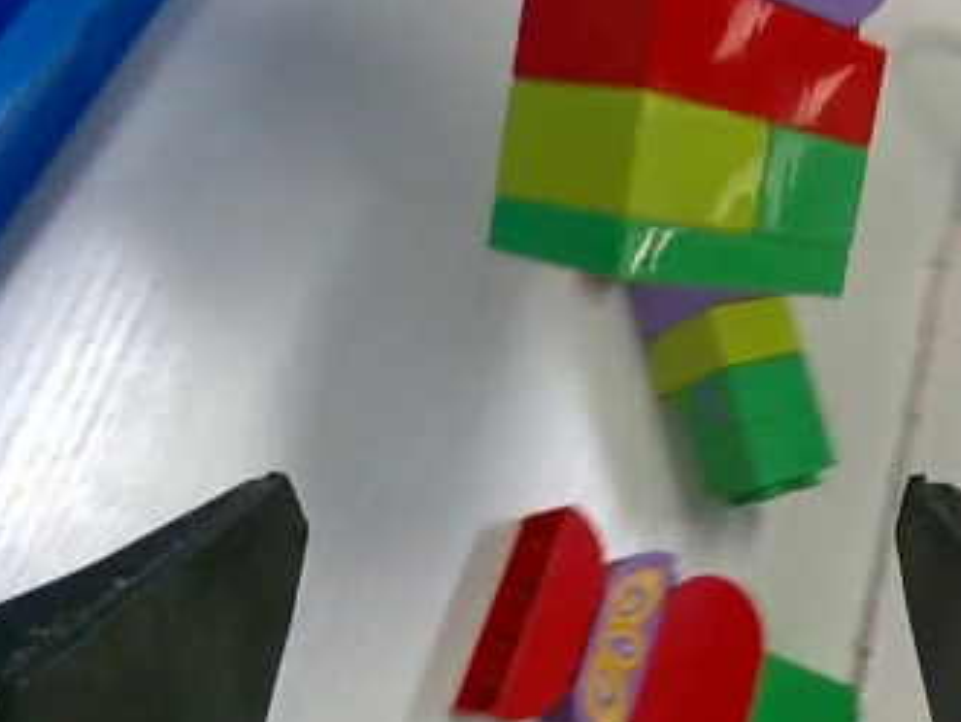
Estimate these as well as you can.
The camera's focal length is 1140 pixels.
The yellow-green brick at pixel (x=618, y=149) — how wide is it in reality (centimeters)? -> 1.8 cm.
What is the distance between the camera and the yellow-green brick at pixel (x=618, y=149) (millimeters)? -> 173 mm.
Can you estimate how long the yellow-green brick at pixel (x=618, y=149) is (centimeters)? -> 4.4 cm.
